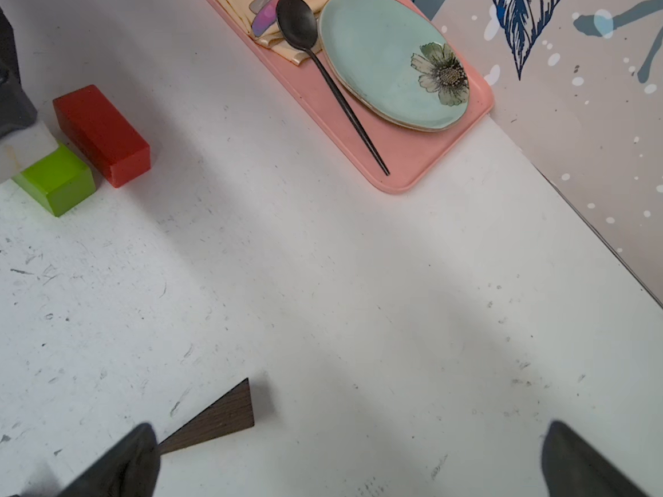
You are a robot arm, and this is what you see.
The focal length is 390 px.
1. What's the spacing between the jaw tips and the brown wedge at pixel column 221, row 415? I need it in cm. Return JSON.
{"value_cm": 15.5}
